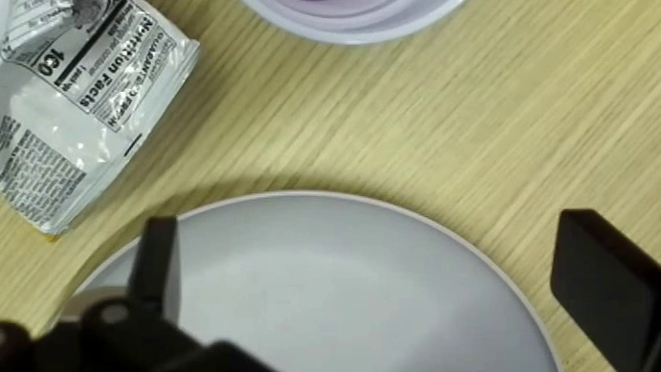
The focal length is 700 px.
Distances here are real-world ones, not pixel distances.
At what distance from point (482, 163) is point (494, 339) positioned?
0.277 ft

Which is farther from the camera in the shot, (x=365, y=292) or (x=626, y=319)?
(x=365, y=292)

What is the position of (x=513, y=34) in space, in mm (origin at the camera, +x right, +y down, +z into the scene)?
(80, -67, 324)

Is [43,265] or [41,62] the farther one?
[43,265]

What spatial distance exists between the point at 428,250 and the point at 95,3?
184mm

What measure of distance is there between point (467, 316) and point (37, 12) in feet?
0.765

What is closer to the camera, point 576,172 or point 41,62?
point 41,62

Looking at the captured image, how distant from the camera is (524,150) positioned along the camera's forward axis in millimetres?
334

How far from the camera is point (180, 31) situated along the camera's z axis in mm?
275

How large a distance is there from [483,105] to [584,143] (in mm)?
50

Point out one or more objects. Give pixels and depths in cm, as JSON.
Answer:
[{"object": "snack packet", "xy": [38, 112], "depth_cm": 27.6}, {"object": "plate", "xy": [324, 286], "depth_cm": 33.2}]

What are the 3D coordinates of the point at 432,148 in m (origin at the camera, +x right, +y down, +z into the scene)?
(0.046, -0.017, 0.329)

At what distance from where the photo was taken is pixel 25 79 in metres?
0.271

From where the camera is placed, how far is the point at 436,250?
0.335 m

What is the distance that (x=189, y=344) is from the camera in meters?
0.103

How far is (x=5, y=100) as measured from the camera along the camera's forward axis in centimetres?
27.0

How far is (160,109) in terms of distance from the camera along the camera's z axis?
0.279 meters

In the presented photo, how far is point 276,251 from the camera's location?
0.325 meters
